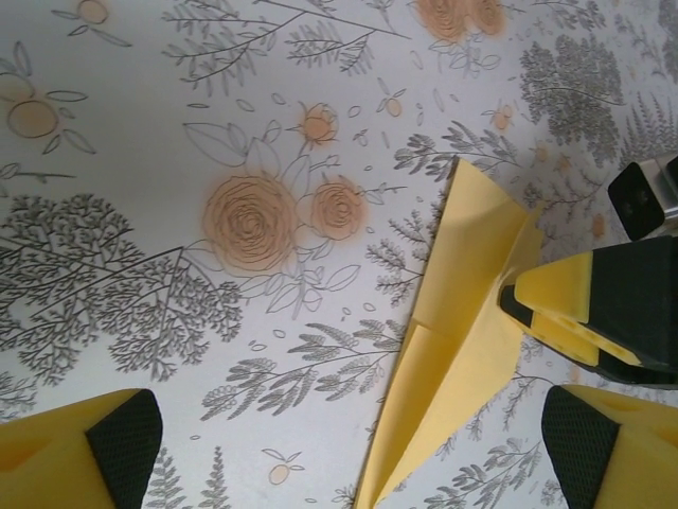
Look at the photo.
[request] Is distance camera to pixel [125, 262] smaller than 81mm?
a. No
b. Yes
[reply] a
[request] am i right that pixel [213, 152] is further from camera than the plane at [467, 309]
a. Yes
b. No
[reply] b
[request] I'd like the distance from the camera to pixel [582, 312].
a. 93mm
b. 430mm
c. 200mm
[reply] c
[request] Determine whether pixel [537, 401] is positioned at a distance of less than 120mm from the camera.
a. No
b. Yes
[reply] a
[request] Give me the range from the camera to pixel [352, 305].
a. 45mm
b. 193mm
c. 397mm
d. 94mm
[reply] b
